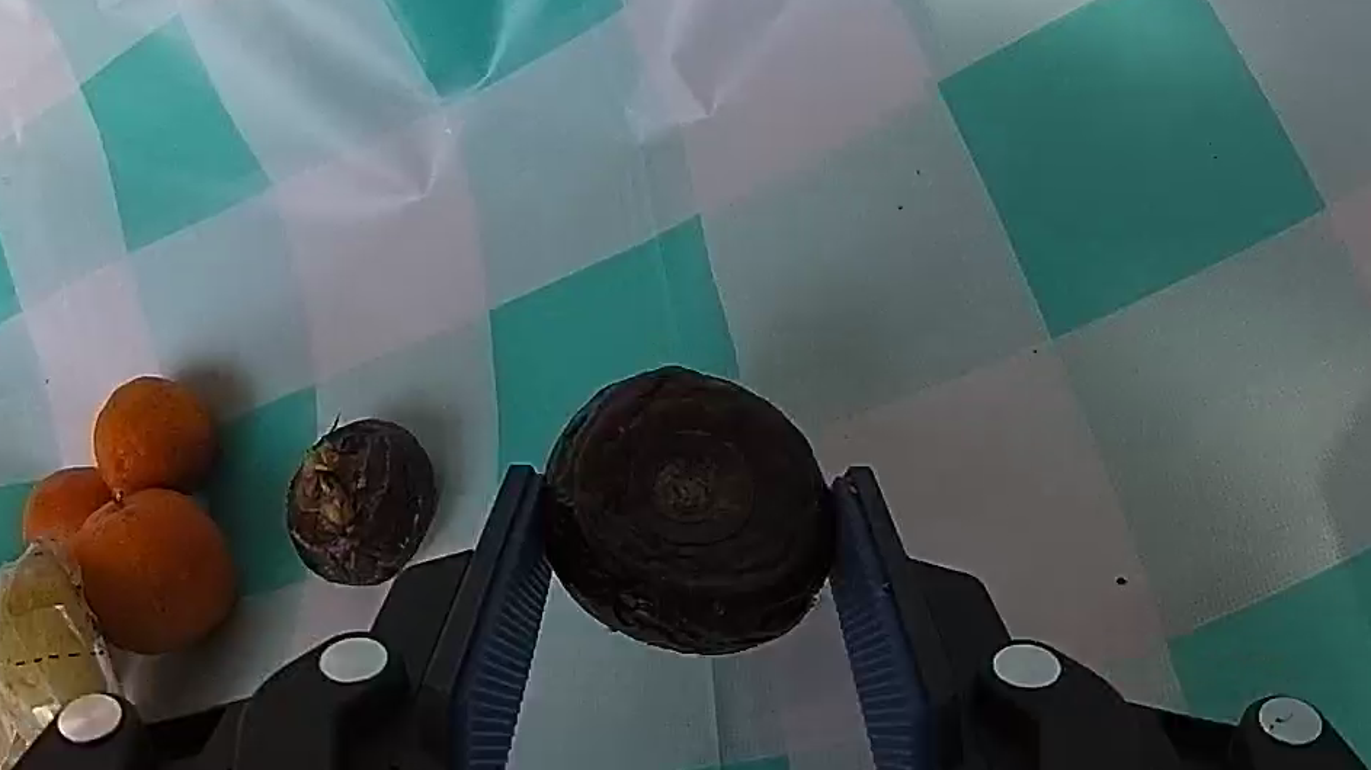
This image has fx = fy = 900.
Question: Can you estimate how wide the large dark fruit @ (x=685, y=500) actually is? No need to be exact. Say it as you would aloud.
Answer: four centimetres

